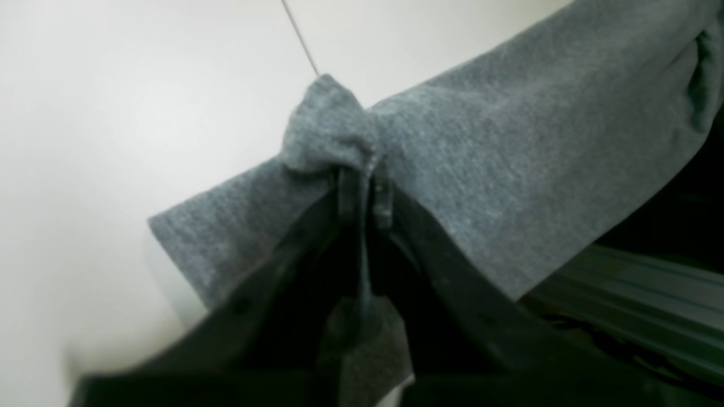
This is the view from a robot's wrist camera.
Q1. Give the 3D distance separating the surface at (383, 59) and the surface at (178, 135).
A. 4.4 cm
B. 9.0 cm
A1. B

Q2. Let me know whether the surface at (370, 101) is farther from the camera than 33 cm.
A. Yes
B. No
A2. B

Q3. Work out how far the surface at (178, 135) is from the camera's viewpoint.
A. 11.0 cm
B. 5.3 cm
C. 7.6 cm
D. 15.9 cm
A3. A

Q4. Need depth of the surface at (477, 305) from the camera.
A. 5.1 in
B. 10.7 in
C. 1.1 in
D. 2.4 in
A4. D

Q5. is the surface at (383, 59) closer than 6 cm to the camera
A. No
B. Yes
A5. A

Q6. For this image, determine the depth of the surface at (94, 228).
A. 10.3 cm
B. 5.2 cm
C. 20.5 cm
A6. A

